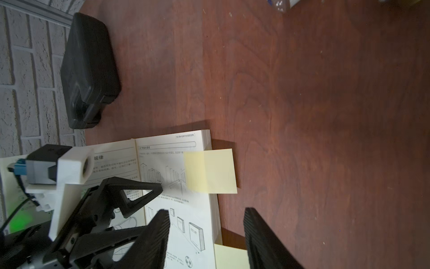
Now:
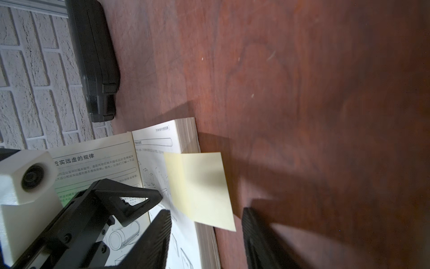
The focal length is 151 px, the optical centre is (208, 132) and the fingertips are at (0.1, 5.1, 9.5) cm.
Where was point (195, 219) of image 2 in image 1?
[210, 192]
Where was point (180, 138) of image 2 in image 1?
[203, 141]
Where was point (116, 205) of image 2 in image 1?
[123, 198]
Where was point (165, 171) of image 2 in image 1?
[182, 165]
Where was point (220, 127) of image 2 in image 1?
[229, 136]
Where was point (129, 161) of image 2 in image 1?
[132, 164]
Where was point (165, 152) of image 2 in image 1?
[186, 151]
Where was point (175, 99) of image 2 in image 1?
[193, 117]
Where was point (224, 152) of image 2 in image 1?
[233, 149]
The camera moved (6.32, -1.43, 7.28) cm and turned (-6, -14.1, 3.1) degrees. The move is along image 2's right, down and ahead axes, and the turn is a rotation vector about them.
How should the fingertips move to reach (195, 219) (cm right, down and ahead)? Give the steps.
Same point in image 1: (210, 192)
Lens distortion: small
Corrected for the turn = (210, 192) rotated by (6, 14.1, -3.1) degrees = (250, 175)
Parallax in x = 250 - 195 = 55 px
Pixels from centre = 250 - 208 = 42 px
Depth = (focal length * move right - pixels from centre * move ahead) / parallax = (151 * 6.32 - 42 * 7.28) / 55 = (954.32 - 305.76) / 55 = 648.56 / 55 = 11.8 cm
Right of the camera: about -1.0 cm
Down from the camera: about 6.4 cm
Offset = (right, down, depth) - fingertips = (-1.0, 6.4, 11.8) - (0.1, 5.1, 9.5) = (-1.1, 1.3, 2.3) cm
Between the fingers? no
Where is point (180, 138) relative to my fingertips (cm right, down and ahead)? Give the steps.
Same point in image 1: (203, 141)
Lens distortion: small
Corrected for the turn = (203, 141) rotated by (6, 14.1, -3.1) degrees = (241, 124)
Parallax in x = 241 - 180 = 61 px
Pixels from centre = 241 - 208 = 33 px
Depth = (focal length * move right - pixels from centre * move ahead) / parallax = (151 * 6.32 - 33 * 7.28) / 61 = (954.32 - 240.24) / 61 = 714.08 / 61 = 11.7 cm
Right of the camera = (x - centre x) * depth / focal length = (180 - 208) * 11.7 / 151 = -2.2 cm
Down from the camera = (y - centre y) * depth / focal length = (138 - 132) * 11.7 / 151 = 0.5 cm
Offset = (right, down, depth) - fingertips = (-2.2, 0.5, 11.7) - (0.1, 5.1, 9.5) = (-2.3, -4.6, 2.2) cm
Between the fingers? no
